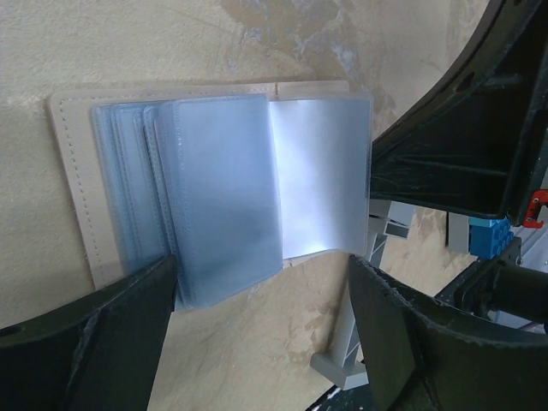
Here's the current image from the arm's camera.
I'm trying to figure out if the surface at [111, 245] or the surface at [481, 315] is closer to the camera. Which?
It's the surface at [111, 245].
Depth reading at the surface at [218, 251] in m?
0.156 meters, roughly.
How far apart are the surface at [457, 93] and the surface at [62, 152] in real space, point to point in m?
Best guess: 0.160 meters.
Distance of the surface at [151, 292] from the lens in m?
Close to 0.116 meters.
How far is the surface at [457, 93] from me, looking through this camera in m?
Somewhere near 0.140 meters.
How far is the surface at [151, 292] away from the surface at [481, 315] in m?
approx 0.437 meters
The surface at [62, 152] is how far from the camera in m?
Depth: 0.123 meters.
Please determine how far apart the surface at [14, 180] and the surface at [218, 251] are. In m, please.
Estimated: 0.082 meters.
